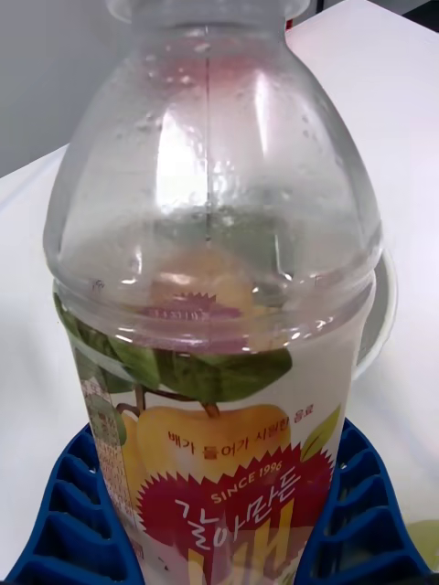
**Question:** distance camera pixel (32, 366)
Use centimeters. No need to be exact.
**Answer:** ~50 centimeters.

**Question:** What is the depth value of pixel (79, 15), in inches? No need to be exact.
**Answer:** ~25 inches.

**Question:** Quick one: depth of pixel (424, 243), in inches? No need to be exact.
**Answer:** ~20 inches.

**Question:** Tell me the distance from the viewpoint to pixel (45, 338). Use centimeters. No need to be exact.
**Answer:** ~52 centimeters.

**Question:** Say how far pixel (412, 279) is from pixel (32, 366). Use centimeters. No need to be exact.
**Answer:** ~55 centimeters.

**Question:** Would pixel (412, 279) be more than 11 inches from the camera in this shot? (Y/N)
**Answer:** Y.

